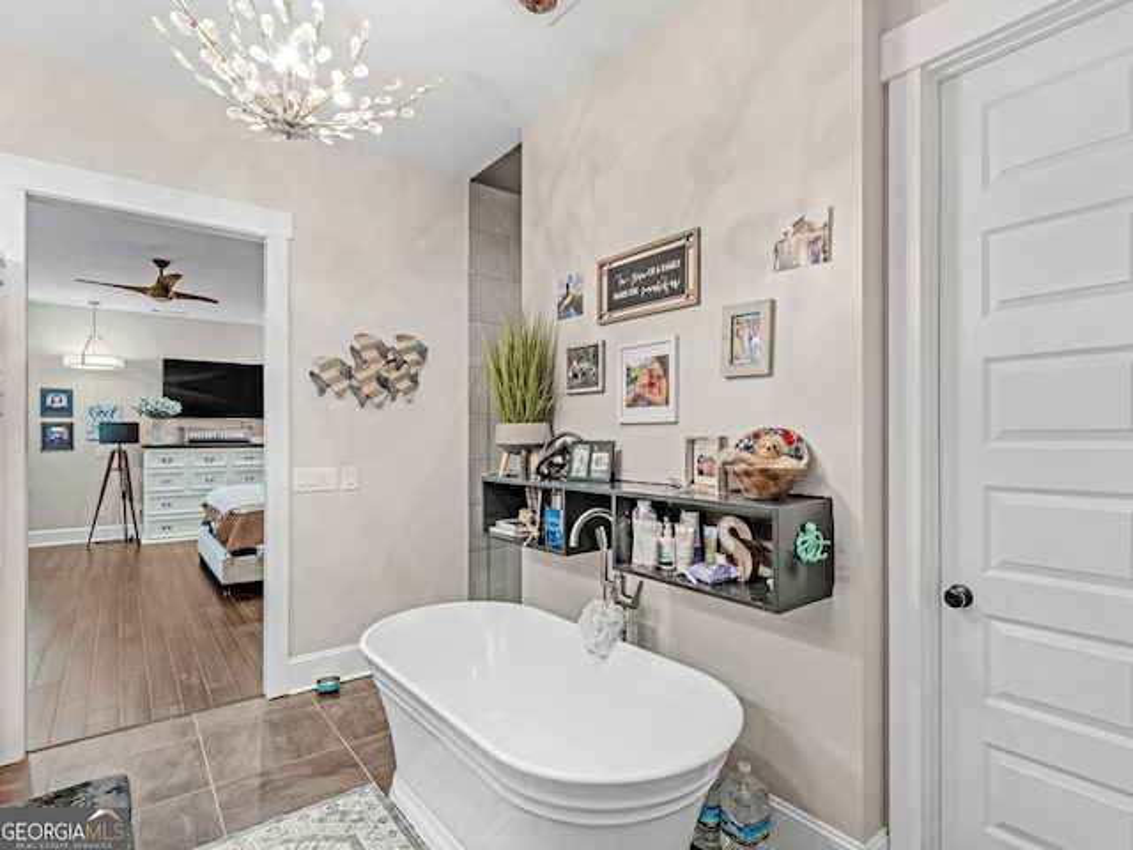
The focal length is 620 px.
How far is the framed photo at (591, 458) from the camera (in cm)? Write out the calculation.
Opposite edges: (568, 462), (614, 462)
Actual span: about 18.6 cm
Apparent span = 614 - 568 = 46 px
Distance from the camera = focal length * actual span / apparent span = 620 * 18.6 / 46 = 250.7 cm
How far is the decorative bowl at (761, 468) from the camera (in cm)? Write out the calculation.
Opposite edges: (722, 461), (810, 461)
Actual span: about 25.2 cm
Apparent span = 810 - 722 = 88 px
Distance from the camera = focal length * actual span / apparent span = 620 * 25.2 / 88 = 177.5 cm
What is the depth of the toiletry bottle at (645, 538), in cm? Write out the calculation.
Opposite edges: (648, 500), (644, 567)
Actual span: about 23.0 cm
Apparent span = sqrt((648 - 644)^2 + (567 - 500)^2) = 67 px
Distance from the camera = focal length * actual span / apparent span = 620 * 23.0 / 67 = 212.8 cm
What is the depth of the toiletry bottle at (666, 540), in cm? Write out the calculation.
Opposite edges: (666, 517), (666, 568)
Actual span: about 17.2 cm
Apparent span = 568 - 517 = 51 px
Distance from the camera = focal length * actual span / apparent span = 620 * 17.2 / 51 = 209.1 cm
